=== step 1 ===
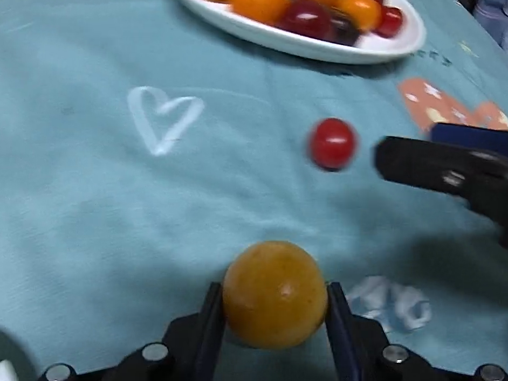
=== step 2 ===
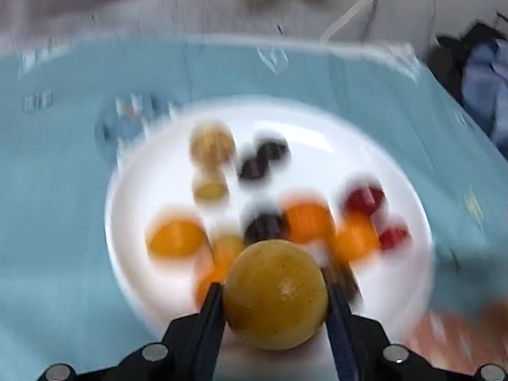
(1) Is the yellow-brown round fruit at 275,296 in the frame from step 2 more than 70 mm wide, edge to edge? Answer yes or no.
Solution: No
